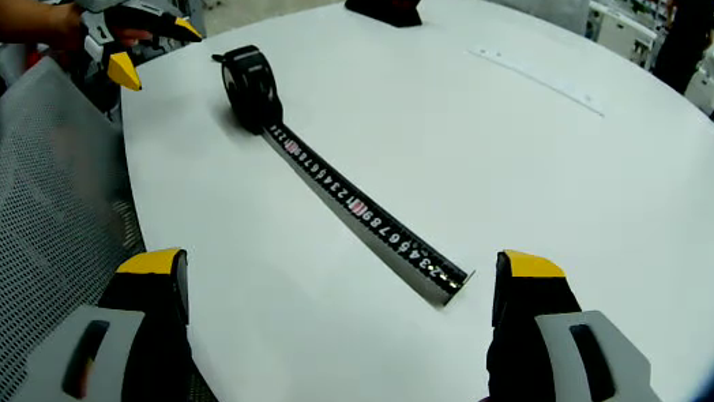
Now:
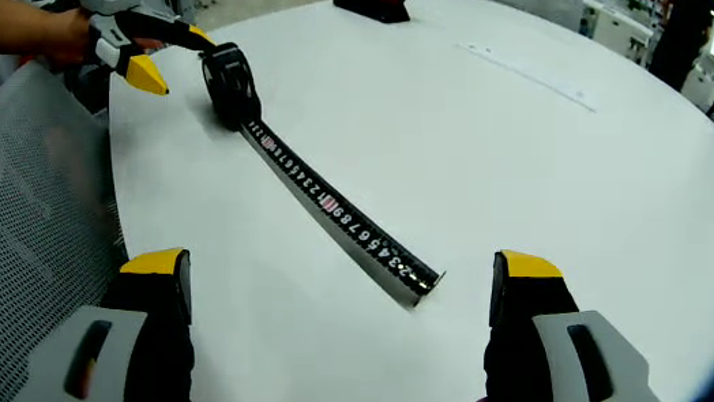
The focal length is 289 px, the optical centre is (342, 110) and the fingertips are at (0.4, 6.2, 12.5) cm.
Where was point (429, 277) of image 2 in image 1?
[459, 276]
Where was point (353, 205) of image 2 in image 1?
[382, 208]
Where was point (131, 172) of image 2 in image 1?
[149, 175]
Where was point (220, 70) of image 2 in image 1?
[242, 73]
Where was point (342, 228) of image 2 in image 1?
[372, 231]
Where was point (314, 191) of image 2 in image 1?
[341, 195]
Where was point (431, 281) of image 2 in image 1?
[460, 281]
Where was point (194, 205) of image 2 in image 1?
[216, 209]
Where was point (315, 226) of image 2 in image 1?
[341, 229]
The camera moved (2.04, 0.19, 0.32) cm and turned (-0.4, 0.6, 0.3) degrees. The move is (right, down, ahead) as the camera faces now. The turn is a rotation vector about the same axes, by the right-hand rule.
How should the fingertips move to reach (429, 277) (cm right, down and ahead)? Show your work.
Match in image 1: (459, 276)
Lens distortion: too large to triangulate
Depth by eye ≈ 16.1 cm
Right of the camera ≈ 5.8 cm
Down from the camera ≈ 11.0 cm
From the fingertips = (right, down, depth) - fingertips = (5.8, 11.0, 16.1) - (0.4, 6.2, 12.5) = (5.4, 4.8, 3.6) cm
Is that point where the fingertips would close? no
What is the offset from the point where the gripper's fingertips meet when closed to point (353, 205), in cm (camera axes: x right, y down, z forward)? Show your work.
Match in image 1: (382, 208)
Lens distortion: small
With the camera's turn undone = (382, 208) rotated by (0.4, -0.6, -0.3) degrees = (379, 205)
Disparity in x = 379 - 353 = 26 px
Pixels from centre = 379 - 342 = 37 px
Depth = (focal length * move right - pixels from centre * move ahead) / disparity = (289 * 2.04 - 37 * 0.32) / 26 = (589.56 - 11.84) / 26 = 577.72 / 26 = 22.2 cm
Right of the camera ≈ 0.9 cm
Down from the camera ≈ 7.6 cm
From the fingertips = (right, down, depth) - fingertips = (0.9, 7.6, 22.2) - (0.4, 6.2, 12.5) = (0.5, 1.4, 9.7) cm
Is that point where the fingertips would close? no
